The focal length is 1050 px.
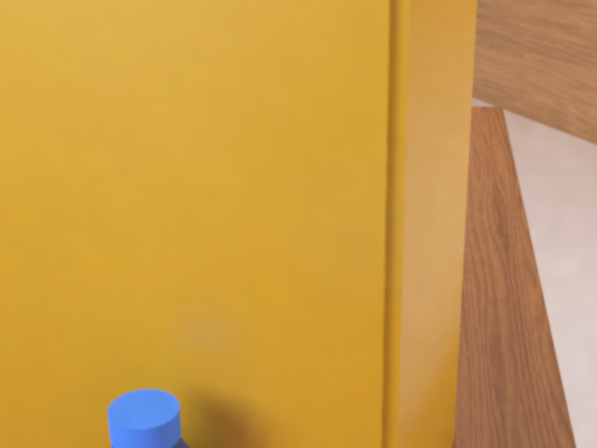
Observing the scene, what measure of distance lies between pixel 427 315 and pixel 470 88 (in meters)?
0.13

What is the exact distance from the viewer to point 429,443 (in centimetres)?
54.7

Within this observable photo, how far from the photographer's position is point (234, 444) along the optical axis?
1.562 ft

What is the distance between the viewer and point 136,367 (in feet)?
1.56

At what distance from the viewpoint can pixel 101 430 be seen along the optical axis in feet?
1.63

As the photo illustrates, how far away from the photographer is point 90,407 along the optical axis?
1.620ft

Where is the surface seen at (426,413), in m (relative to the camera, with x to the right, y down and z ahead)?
(0.064, 0.095, 0.526)

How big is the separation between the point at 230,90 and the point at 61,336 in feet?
0.50

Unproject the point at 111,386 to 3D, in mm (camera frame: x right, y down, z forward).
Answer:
(-87, 76, 485)

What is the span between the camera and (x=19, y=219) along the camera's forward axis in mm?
463

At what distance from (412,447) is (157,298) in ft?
0.46

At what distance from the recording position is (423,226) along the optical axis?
455 mm

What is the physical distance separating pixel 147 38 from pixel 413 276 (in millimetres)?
148

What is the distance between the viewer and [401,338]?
0.43 meters

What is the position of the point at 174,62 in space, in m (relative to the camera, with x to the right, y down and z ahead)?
(-0.048, -0.063, 0.409)

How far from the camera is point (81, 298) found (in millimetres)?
470
